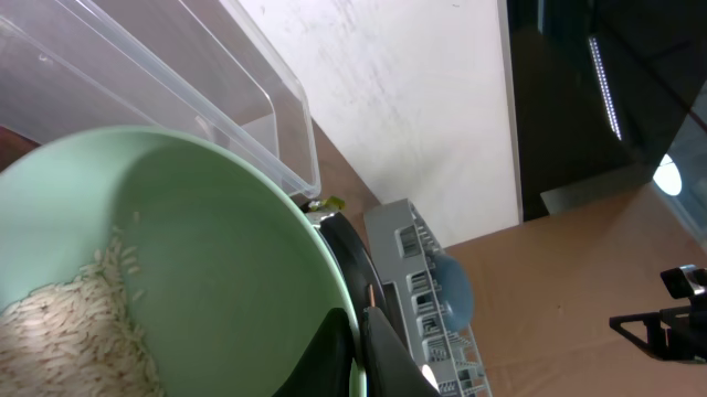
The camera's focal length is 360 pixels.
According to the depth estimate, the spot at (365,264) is 62.1 cm from the camera.
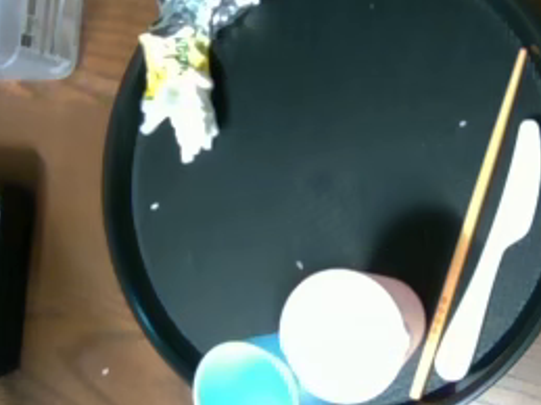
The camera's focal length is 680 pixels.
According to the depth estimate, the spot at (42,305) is 60.8 cm from the camera.
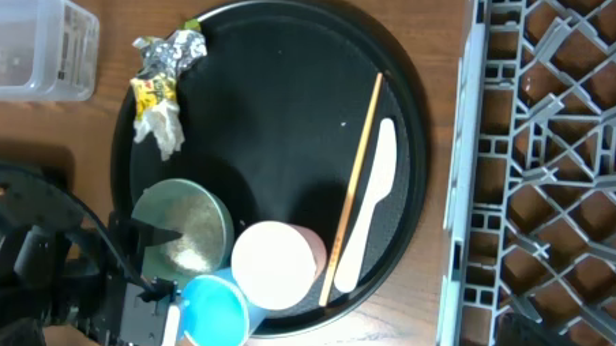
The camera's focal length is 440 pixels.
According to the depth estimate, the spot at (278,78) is 48.1 cm from the camera.
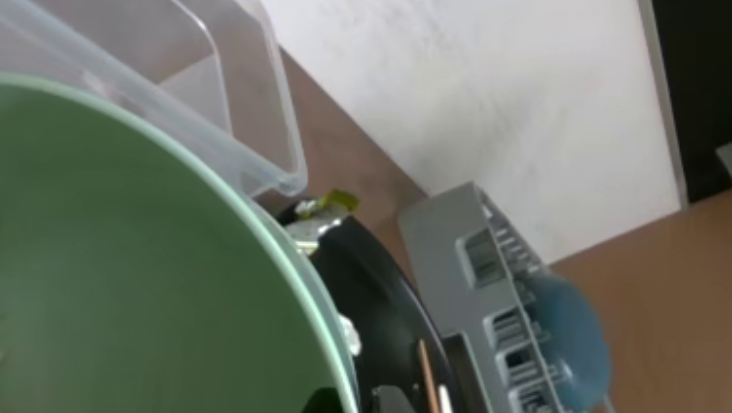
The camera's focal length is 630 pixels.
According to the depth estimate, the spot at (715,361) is 109.8 cm from the camera.
